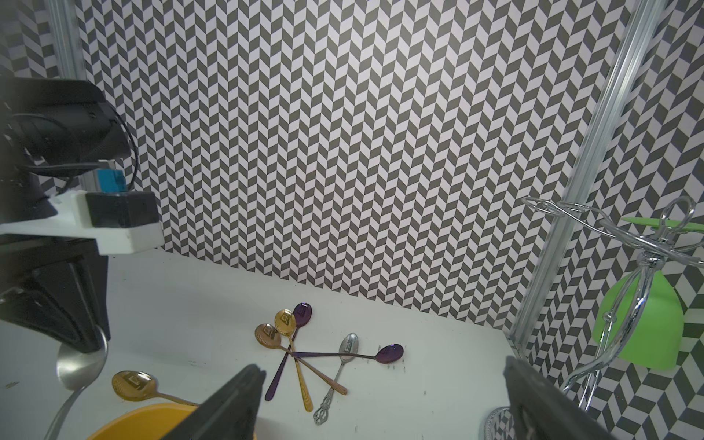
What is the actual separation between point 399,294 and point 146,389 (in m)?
0.519

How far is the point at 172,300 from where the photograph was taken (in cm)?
52.1

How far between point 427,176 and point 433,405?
42.3 cm

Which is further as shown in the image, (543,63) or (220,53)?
(220,53)

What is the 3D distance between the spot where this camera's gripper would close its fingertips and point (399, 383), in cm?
41.2

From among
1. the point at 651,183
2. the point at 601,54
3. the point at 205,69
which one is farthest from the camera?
the point at 205,69

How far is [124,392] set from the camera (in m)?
0.336

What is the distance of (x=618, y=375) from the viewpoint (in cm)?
38.7

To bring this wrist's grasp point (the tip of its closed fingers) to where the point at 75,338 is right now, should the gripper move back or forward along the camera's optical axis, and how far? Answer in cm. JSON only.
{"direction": "forward", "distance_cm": 13.0}

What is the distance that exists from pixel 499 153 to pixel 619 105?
220 millimetres

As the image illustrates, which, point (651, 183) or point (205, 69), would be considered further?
point (205, 69)

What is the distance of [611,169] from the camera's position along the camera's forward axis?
48.6 centimetres

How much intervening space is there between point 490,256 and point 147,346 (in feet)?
2.345

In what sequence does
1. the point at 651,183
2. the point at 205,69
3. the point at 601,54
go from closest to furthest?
the point at 651,183 → the point at 601,54 → the point at 205,69

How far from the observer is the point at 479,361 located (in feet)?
1.727

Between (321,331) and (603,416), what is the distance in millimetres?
501

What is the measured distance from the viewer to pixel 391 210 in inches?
23.88

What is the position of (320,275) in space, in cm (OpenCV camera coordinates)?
(-11.8, 12.1, 67.8)

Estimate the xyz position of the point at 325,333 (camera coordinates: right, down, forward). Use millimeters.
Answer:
(-79, 207, 518)

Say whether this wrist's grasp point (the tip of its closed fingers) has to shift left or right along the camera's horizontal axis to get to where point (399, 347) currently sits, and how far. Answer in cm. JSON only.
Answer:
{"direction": "right", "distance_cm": 6.7}

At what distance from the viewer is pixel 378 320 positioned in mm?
591

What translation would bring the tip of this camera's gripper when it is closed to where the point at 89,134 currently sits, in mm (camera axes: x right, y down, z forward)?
(-261, -133, 135)

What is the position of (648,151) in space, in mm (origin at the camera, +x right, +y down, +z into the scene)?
(481, -122, 415)

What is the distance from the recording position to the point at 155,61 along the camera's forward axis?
56.6cm

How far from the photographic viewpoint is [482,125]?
534 millimetres

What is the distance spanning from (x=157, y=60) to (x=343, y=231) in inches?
22.14
